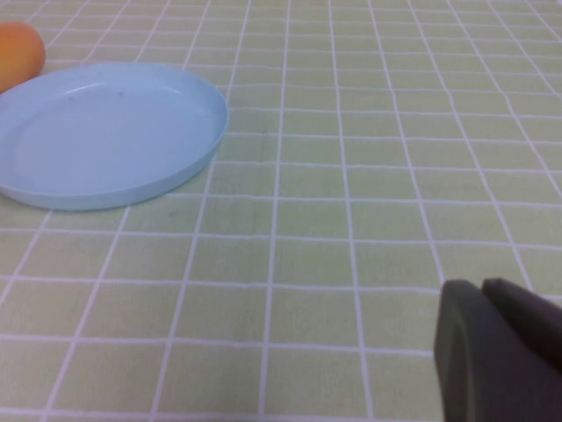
From where this photo was taken, how far away is the blue plate at (x=106, y=132)? Tell me briefly. Answer: About 429mm.
From where this photo was taken, how far away is the spot at (x=121, y=30)? Tell me briefly. Answer: About 597mm.
From where this photo was taken, how far away is the spot at (x=100, y=165)? Tell me briefly. Answer: About 395mm.
From where this photo was taken, how far away is the spot at (x=455, y=98)? Tell me briefly. Answer: About 491mm.
From where this photo was taken, how far away is the spot at (x=35, y=114)? Tell me briefly. Answer: About 442mm.
From where this photo was taken, how far away is the spot at (x=126, y=199)? Tell me briefly. Answer: About 356mm.
Do you think the spot at (x=133, y=297) or the spot at (x=489, y=144) is closer to the camera? Tell me briefly. Answer: It's the spot at (x=133, y=297).
